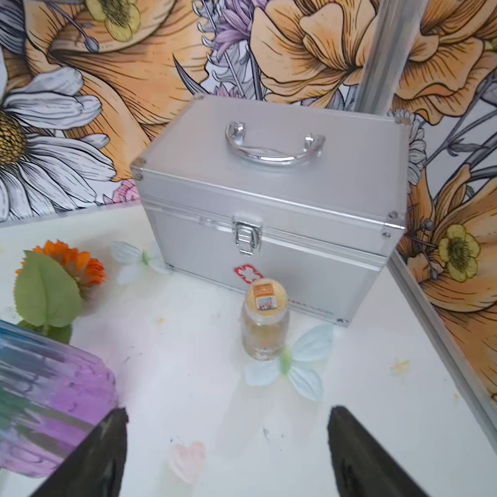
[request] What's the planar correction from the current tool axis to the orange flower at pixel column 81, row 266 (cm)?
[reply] 18.9 left / 7.8 down
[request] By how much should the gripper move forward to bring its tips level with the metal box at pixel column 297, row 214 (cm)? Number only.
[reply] 17.3
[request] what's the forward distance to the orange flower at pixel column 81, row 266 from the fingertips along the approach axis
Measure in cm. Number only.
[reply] 25.0
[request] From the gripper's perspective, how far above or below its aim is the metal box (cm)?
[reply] 1.2 up
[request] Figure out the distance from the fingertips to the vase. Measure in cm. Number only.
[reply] 18.9
